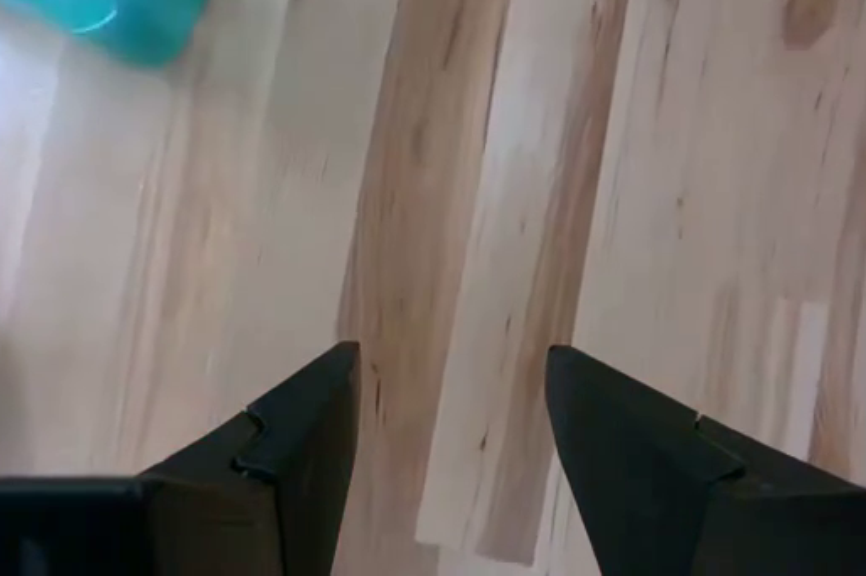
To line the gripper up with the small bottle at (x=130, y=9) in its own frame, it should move 0.117 metres to the left and 0.081 metres up.
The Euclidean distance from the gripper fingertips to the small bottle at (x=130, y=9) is 0.191 metres.
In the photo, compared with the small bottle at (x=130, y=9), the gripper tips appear lower.
